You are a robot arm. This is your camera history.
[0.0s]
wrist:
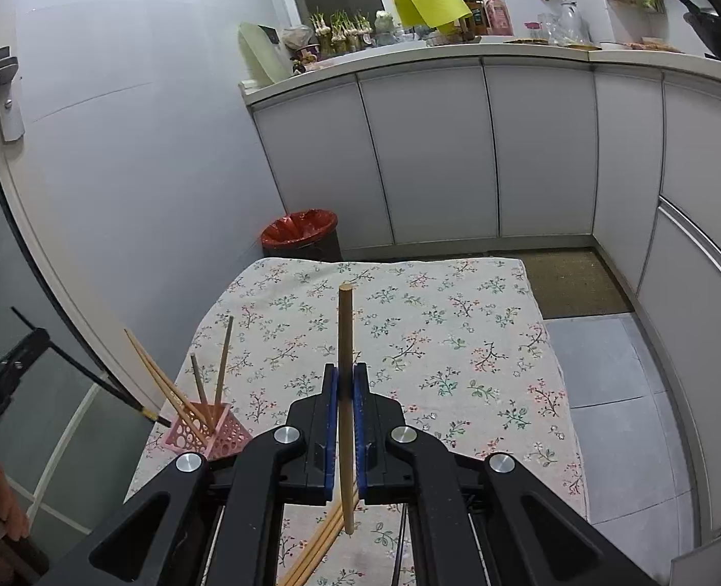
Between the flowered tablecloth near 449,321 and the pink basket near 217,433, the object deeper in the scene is the flowered tablecloth.
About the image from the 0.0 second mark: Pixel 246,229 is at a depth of 938 millimeters.
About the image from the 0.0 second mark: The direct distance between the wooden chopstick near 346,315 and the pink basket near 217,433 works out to 266 millimeters.
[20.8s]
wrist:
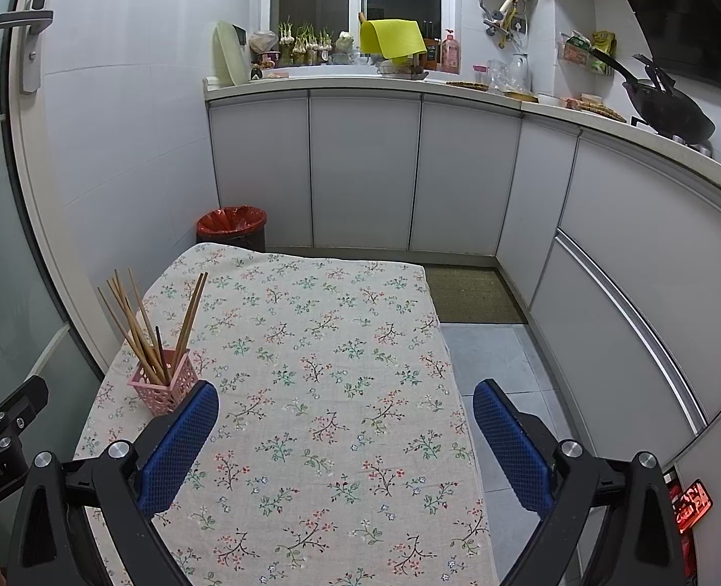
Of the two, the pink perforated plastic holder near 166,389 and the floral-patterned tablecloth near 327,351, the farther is the floral-patterned tablecloth.
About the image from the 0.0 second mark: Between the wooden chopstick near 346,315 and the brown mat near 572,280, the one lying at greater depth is the brown mat.
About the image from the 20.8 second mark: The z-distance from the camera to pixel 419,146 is 1048 millimeters.
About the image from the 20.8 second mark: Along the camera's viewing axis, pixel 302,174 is 1114 millimeters out.
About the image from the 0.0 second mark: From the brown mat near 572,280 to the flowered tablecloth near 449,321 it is 748 millimeters.
